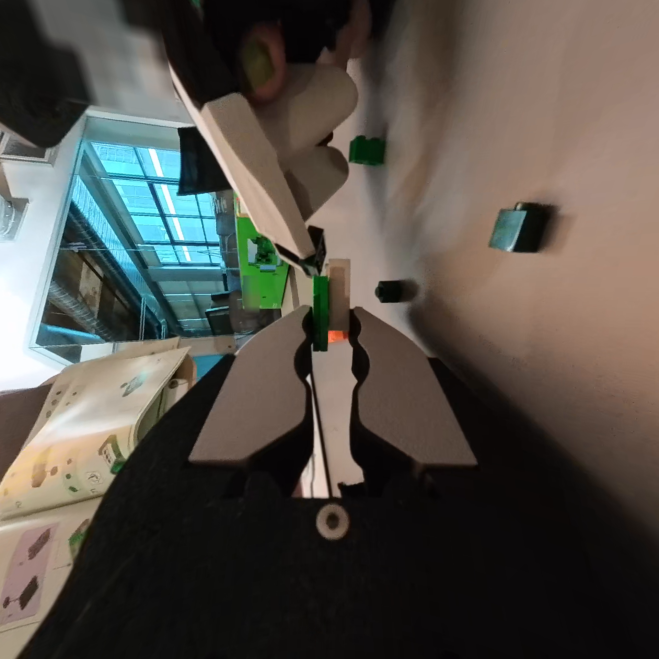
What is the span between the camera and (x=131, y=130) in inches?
136.80

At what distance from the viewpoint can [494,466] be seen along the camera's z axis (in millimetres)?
62

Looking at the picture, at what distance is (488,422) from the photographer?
0.073m

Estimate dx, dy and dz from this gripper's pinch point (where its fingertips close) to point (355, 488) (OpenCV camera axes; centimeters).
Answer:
(1.7, 11.1, 3.3)

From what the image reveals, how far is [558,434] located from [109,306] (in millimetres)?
5777

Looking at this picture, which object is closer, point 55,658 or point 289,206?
point 55,658

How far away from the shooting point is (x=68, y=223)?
3.516 metres

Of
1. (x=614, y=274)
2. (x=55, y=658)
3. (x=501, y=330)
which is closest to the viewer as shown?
(x=55, y=658)

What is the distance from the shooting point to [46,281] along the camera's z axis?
2.431 meters

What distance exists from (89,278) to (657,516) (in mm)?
5527

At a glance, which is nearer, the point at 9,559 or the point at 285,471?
the point at 285,471

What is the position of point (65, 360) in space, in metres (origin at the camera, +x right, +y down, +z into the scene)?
(-2.489, 0.296, 2.609)

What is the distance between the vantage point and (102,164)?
12.788 ft

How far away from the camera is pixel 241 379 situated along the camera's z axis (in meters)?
0.085

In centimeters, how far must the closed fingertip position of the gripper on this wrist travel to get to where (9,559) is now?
39.0

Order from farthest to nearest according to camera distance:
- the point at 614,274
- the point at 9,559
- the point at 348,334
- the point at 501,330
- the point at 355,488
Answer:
1. the point at 9,559
2. the point at 355,488
3. the point at 348,334
4. the point at 501,330
5. the point at 614,274

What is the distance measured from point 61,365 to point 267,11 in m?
3.524

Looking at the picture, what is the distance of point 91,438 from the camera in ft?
0.954

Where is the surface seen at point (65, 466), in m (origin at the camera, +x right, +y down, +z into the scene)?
(-0.272, 0.141, 0.285)

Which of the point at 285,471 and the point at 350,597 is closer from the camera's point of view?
the point at 350,597

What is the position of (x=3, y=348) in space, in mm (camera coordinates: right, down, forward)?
(-2519, 145, 2139)

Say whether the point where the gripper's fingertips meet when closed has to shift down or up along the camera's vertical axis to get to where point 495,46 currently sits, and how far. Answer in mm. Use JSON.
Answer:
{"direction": "up", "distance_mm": 72}

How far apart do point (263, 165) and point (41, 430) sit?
449 millimetres

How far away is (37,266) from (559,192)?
3.539 meters

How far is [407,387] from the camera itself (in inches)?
3.26

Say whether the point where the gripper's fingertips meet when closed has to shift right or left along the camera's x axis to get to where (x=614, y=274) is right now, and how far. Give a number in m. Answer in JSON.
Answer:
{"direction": "right", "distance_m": 0.058}

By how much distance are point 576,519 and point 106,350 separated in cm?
429.9
